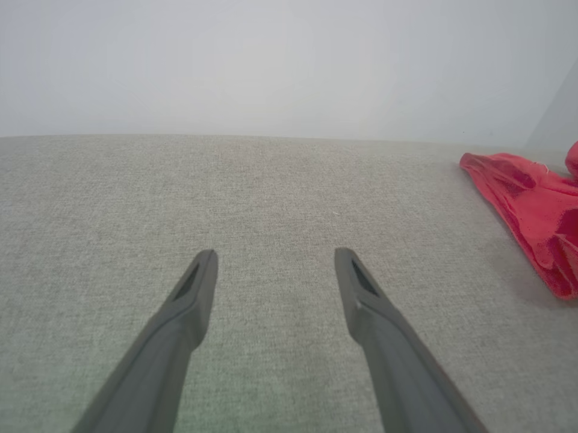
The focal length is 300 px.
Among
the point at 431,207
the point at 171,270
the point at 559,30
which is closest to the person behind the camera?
the point at 171,270

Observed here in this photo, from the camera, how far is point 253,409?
0.411 feet

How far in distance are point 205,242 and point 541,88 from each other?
717 millimetres

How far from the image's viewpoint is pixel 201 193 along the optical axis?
0.762 feet

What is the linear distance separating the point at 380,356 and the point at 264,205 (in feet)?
0.538

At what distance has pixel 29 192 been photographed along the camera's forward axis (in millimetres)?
224

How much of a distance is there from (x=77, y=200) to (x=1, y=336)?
4.26 inches

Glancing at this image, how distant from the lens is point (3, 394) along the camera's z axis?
121 mm

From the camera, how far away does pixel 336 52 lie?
1.472ft

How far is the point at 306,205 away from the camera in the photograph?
0.225 m

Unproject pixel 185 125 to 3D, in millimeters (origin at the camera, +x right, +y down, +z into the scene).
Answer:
(-165, -145, 462)

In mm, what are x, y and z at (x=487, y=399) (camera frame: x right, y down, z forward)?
(90, 83, 135)

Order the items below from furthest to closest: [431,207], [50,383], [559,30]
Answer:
1. [559,30]
2. [431,207]
3. [50,383]

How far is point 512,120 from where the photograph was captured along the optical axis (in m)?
0.600

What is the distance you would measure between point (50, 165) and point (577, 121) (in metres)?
0.965

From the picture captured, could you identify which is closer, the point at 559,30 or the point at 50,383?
the point at 50,383

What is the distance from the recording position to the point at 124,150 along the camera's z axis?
288mm

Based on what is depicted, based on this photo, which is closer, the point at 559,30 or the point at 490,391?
the point at 490,391

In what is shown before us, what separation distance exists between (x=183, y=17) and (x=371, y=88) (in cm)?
30.7

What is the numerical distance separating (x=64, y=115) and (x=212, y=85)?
0.219 m

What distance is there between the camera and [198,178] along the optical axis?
250 mm

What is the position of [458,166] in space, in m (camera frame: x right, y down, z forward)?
(0.165, -0.049, 0.291)

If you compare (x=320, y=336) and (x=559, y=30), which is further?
(x=559, y=30)
